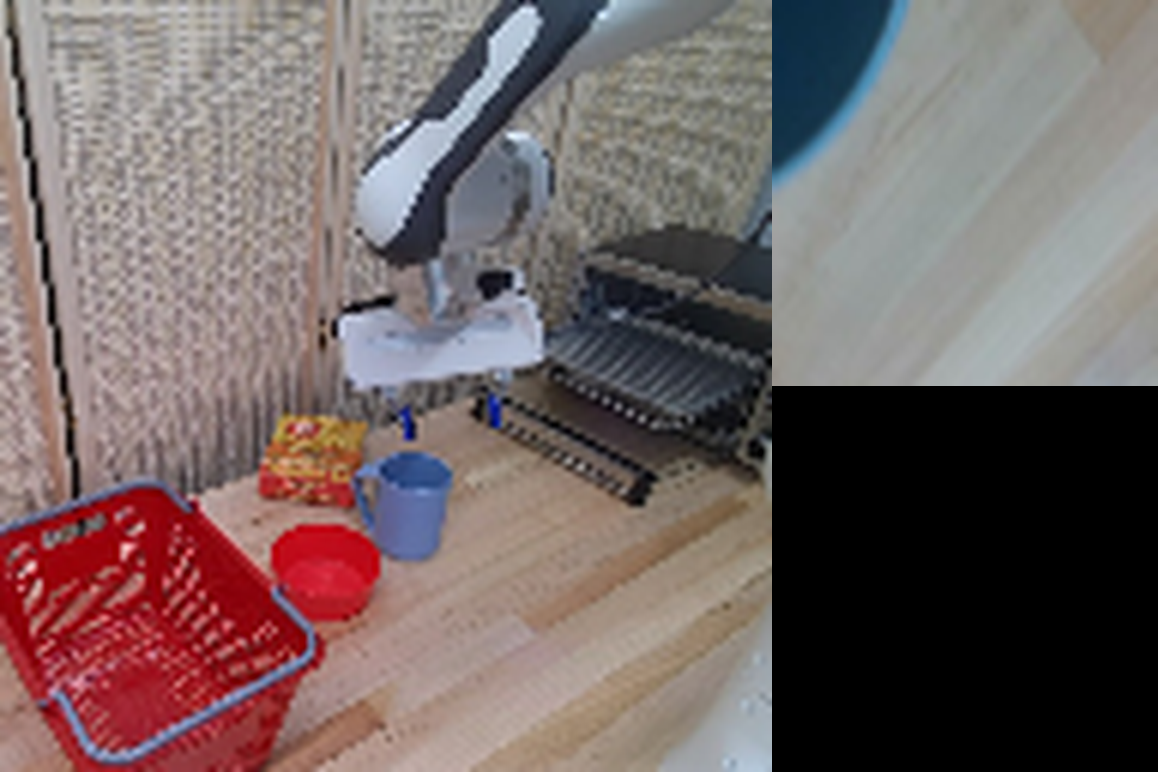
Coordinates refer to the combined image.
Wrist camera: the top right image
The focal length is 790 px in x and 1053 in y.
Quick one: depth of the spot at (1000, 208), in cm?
29.8 cm
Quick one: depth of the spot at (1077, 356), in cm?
36.0 cm
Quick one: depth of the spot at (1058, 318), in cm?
34.2 cm
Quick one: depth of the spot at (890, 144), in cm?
26.7 cm
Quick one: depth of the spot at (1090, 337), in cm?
35.5 cm
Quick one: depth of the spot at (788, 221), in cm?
27.1 cm
